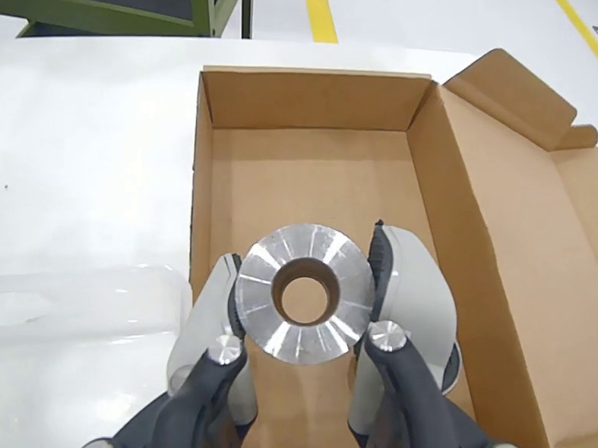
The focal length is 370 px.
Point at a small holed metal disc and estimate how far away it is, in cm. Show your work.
Location: (316, 253)
Edges: (304, 224), (304, 364)
Apparent span = 364 - 224 = 140 px
Actual span ~ 4.1 cm
Depth = focal length * actual span / apparent span = 370 * 4.1 / 140 = 10.8 cm
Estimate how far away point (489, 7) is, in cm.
170.5
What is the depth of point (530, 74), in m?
0.340
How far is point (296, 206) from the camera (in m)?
0.335
